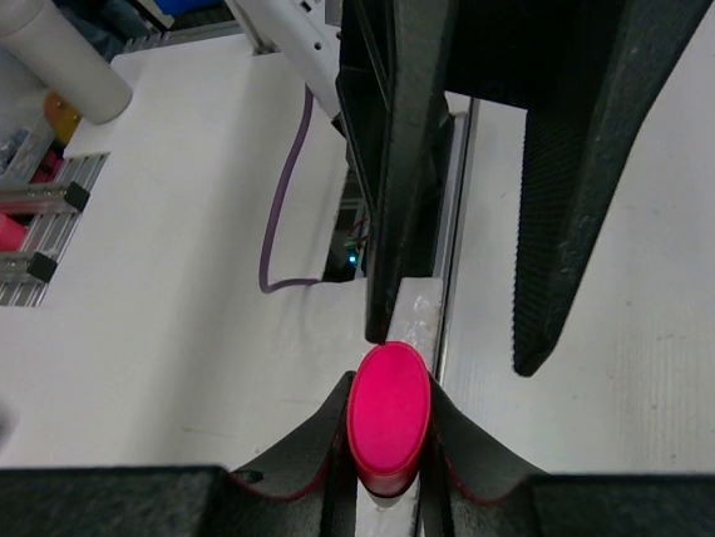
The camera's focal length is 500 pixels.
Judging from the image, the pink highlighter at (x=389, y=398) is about 30 mm long.
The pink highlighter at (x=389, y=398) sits 95 mm from the camera.
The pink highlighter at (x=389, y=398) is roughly 16 mm across.
